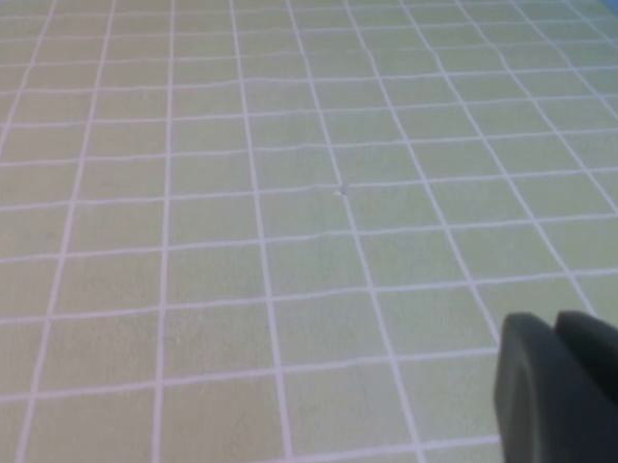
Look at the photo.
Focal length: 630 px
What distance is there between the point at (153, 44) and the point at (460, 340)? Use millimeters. Approximately 333 mm.
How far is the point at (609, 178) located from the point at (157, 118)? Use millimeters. Around 278 mm, point to point.
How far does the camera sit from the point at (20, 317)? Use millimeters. About 285 mm.
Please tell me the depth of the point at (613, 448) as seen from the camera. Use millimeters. I'd say 65 mm.
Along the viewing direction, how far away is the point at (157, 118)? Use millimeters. Around 410 mm.
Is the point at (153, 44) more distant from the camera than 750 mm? no
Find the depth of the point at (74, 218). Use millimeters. I'd estimate 336 mm.
